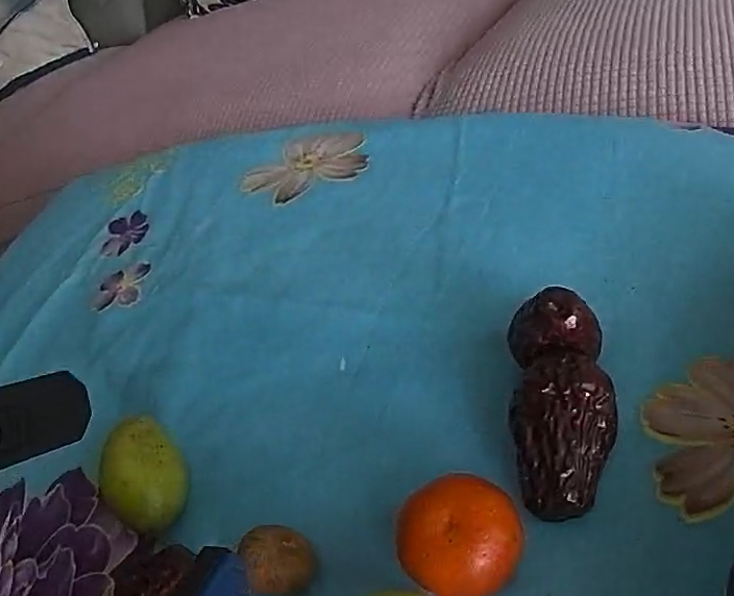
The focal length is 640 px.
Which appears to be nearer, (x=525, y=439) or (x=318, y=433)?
(x=525, y=439)

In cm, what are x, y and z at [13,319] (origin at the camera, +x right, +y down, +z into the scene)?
(-25.2, 0.7, 40.3)

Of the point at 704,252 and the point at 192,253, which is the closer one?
the point at 704,252

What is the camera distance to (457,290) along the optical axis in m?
0.284

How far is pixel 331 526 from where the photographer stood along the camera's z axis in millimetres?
216

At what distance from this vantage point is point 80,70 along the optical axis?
104.4cm

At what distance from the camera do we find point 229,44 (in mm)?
715

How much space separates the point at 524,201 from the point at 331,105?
26.8 centimetres

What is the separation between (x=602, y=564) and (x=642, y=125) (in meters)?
0.260

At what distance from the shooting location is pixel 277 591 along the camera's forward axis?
0.634ft

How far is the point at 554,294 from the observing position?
8.31 inches

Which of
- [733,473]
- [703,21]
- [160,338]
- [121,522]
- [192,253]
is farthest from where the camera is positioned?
[703,21]

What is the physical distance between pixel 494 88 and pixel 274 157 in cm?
17.2

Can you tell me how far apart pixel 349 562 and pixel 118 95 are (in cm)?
71.4

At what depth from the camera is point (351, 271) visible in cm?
31.8

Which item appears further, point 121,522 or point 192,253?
point 192,253

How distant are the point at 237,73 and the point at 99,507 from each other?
493mm

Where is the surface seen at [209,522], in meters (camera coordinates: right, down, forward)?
(-0.064, 0.085, 0.235)

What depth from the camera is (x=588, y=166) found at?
12.62 inches

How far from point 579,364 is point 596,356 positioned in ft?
0.080

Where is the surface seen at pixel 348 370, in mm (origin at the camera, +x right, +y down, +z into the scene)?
(-8, 30, 270)

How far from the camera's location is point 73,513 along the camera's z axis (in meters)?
0.260

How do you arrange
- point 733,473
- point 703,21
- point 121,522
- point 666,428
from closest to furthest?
1. point 733,473
2. point 666,428
3. point 121,522
4. point 703,21
